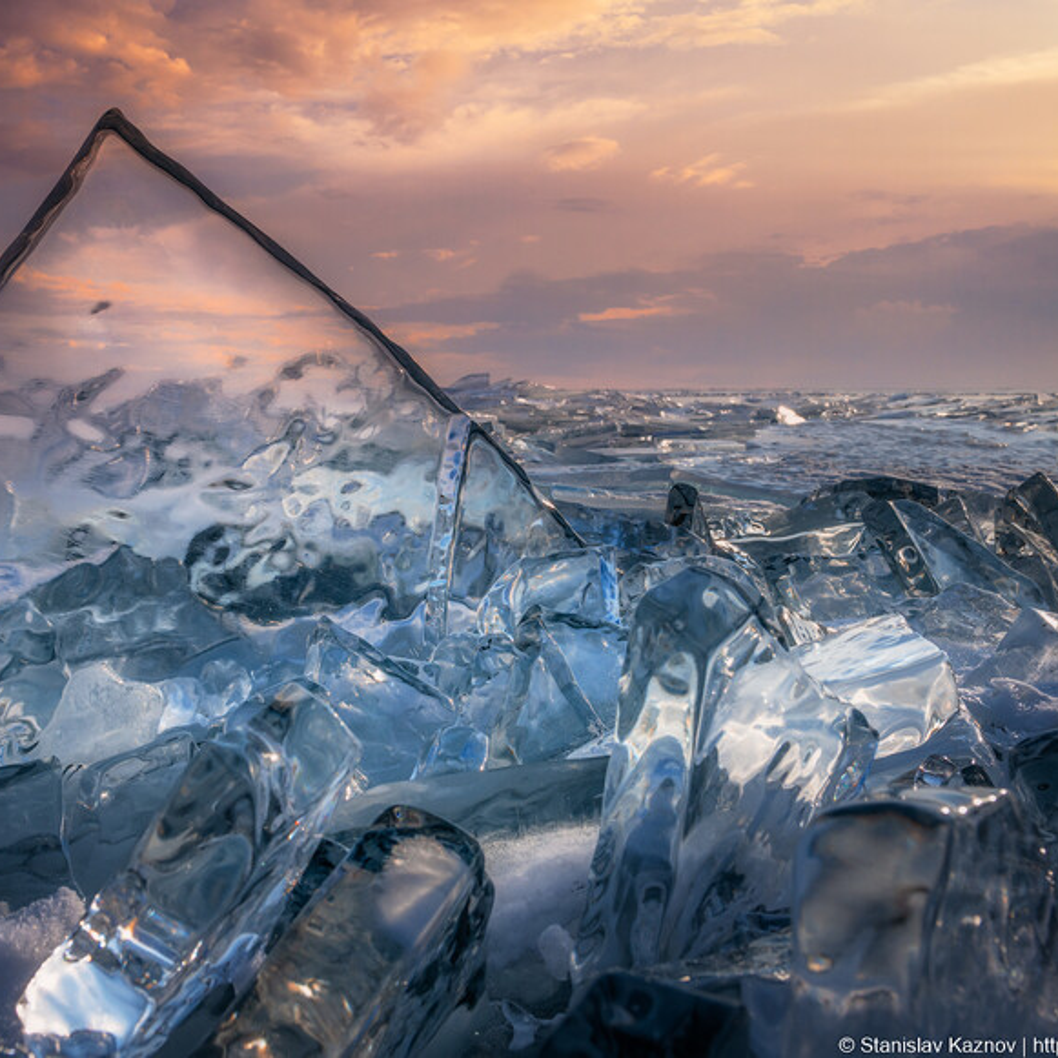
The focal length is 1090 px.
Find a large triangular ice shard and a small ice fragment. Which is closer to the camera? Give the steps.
Large triangular ice shard: pixel (128, 478), depth ≈ 145.3 cm
Small ice fragment: pixel (201, 882), depth ≈ 80.0 cm
Compare the depths: 80.0 < 145.3
Closer to the camera: small ice fragment
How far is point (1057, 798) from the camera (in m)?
0.991
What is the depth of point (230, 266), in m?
1.476
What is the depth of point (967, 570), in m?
1.930
